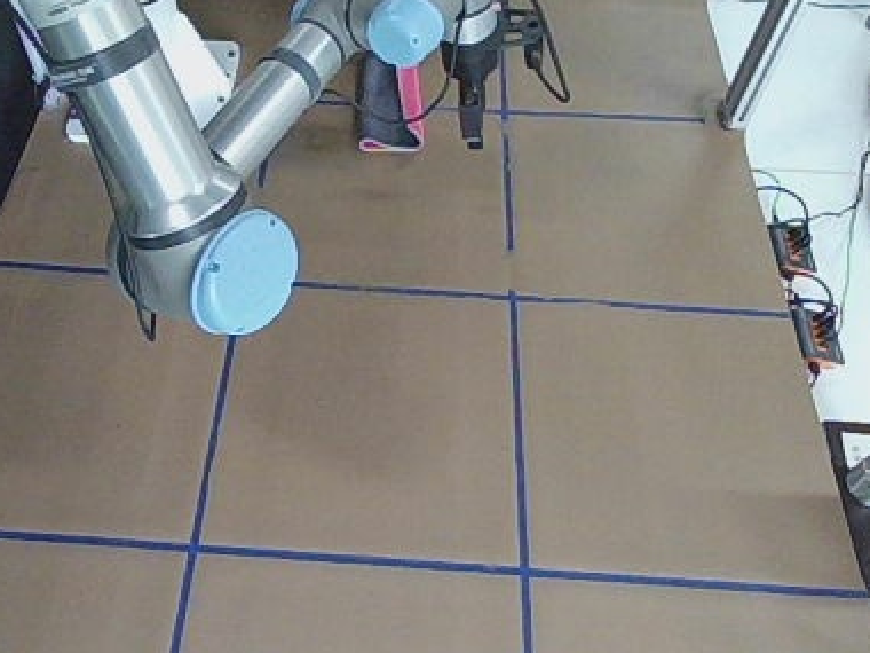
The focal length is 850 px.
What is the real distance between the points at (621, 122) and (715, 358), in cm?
47.9
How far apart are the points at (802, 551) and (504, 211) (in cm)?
62.6
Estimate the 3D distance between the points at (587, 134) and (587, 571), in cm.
76.3
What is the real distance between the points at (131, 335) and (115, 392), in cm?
9.2
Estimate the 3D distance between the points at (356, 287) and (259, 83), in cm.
38.1
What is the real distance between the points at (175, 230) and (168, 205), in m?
0.023
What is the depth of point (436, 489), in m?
1.067
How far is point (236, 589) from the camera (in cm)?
99.6
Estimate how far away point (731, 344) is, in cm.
119.4
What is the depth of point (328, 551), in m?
1.021
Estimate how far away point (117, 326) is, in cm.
120.8
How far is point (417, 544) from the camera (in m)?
1.028
